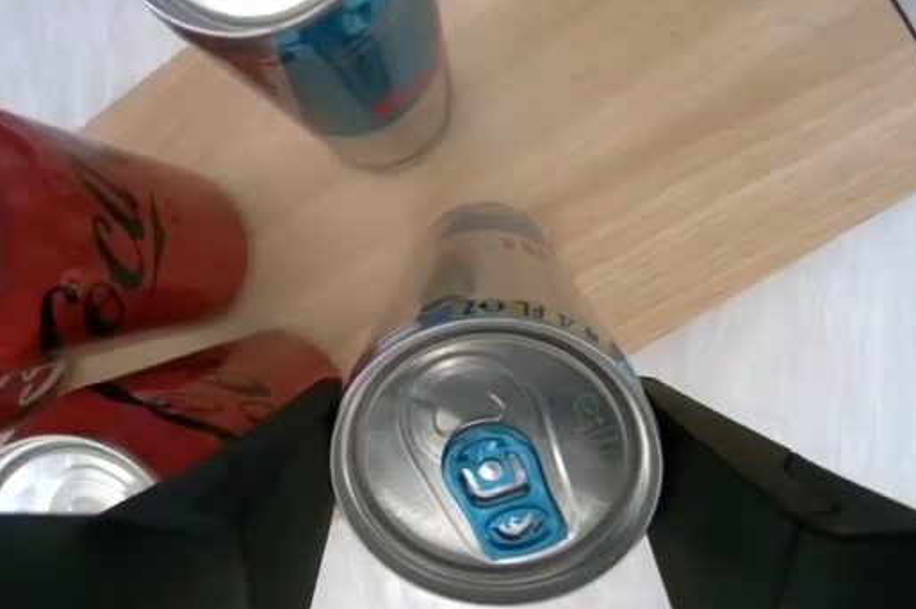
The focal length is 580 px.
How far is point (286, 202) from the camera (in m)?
0.227
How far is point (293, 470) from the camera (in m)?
0.084
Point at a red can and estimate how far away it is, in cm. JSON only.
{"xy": [29, 243], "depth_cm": 12.1}
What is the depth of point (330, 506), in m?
0.103
